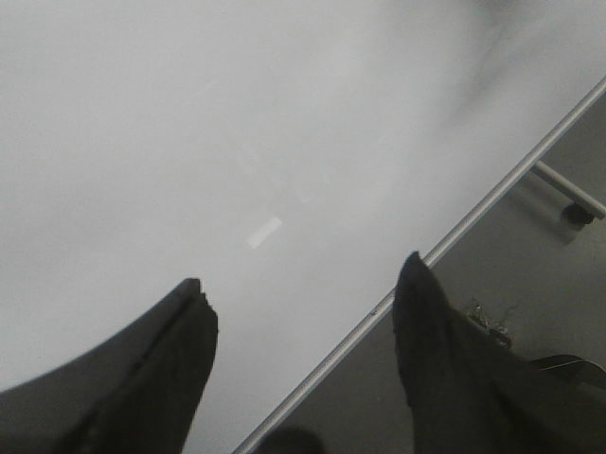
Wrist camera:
I'd like to know the distance between point 432,222 and point 165,141. In cm, please. Digits only. Answer: 26.9
Point 101,71 and the pale metal leg at pixel 559,183: which of them is farther from the lens? Answer: pale metal leg at pixel 559,183
From where this photo was taken, how far away is point 84,245 (cm)? Digits only. Answer: 27.4
does the caster wheel at pixel 574,213 exceed 80 centimetres in distance from the camera
(yes/no) Answer: Yes
Tell me the distance between the camera and point 165,141. In cm, please. Digits only. Answer: 27.9
Between point 56,337 and point 419,185, which is further from where the shot was taken? Answer: point 419,185
Point 432,222 — depth (cm)? Digits only. Answer: 44.4
